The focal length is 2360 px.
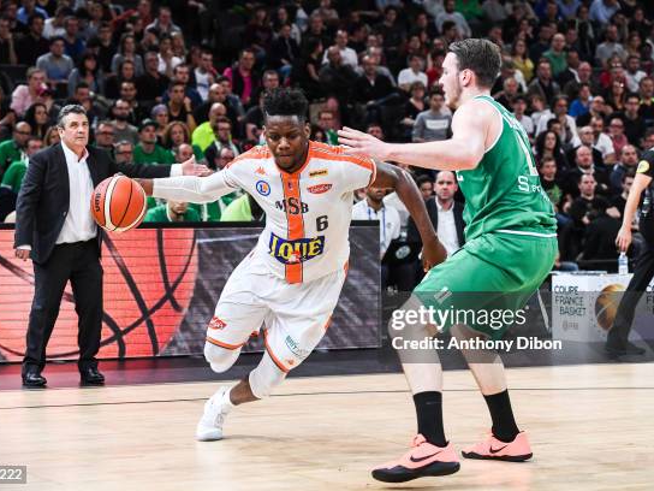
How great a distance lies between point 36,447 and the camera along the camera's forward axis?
1288 centimetres

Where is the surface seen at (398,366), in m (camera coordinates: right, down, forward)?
(0.65, 1.09, 21.25)

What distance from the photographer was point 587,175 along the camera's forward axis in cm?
3018

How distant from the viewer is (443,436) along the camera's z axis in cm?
1110

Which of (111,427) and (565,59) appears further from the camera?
(565,59)

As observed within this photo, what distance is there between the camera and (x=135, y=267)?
72.2 feet

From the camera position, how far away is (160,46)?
1350 inches

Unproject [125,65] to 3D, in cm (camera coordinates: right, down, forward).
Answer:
(-271, -242, 3167)

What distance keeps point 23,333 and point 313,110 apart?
13640mm

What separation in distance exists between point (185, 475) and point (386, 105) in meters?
23.9

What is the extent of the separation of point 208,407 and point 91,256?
5.79 meters

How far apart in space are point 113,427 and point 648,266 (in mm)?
9110

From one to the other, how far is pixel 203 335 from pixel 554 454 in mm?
10100

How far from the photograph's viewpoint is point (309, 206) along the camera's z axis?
13.2 metres

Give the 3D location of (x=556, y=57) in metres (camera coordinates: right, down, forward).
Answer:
(4.00, -3.29, 41.21)

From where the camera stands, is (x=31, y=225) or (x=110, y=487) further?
(x=31, y=225)

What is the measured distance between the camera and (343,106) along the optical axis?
3472 cm

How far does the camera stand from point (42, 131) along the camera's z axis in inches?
1120

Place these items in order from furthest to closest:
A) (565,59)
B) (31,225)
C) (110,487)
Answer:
(565,59), (31,225), (110,487)

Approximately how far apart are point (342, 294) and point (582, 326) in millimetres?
3242

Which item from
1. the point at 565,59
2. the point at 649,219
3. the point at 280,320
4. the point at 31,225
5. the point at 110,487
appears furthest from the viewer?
the point at 565,59

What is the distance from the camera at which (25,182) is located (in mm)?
18859
